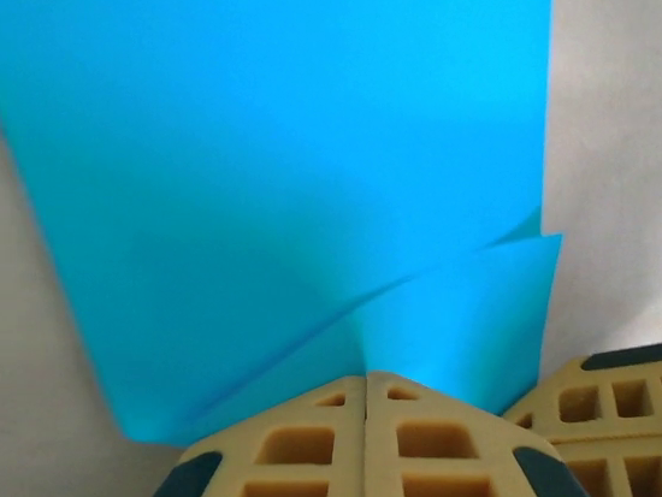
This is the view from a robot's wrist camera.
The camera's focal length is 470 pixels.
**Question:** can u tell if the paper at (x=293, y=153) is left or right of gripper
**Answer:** left

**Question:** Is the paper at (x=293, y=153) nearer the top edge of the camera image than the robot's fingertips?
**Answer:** yes

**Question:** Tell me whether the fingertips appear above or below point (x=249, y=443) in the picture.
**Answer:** above

